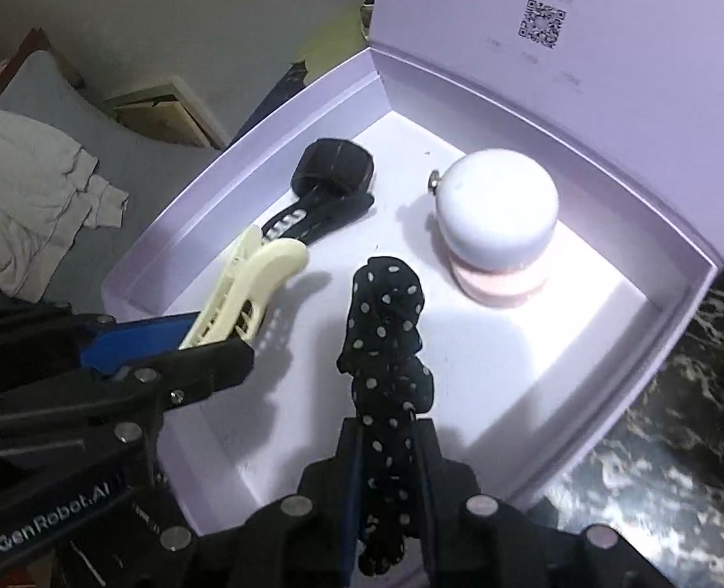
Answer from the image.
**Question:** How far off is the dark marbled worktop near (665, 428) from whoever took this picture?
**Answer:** Approximately 0.136 m.

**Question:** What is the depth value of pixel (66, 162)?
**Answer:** The camera is 0.613 m from pixel (66, 162).

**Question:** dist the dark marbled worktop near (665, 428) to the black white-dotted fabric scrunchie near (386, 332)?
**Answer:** The distance is about 0.143 m.

